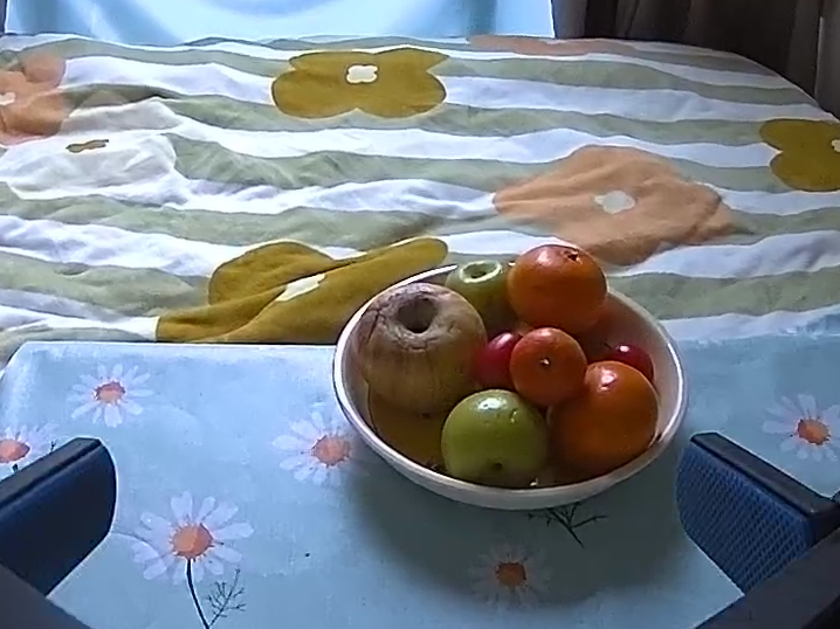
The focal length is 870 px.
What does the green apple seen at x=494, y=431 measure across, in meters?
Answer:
Around 0.054m.
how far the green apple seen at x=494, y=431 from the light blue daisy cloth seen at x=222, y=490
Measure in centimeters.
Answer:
Around 15.0cm.
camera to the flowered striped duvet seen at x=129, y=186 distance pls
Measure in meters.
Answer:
Around 1.097m.
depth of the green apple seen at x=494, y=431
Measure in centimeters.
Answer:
Around 42.1cm.
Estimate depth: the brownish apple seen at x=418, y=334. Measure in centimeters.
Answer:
Around 46.7cm.
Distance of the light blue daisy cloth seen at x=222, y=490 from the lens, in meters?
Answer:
Around 0.451m.
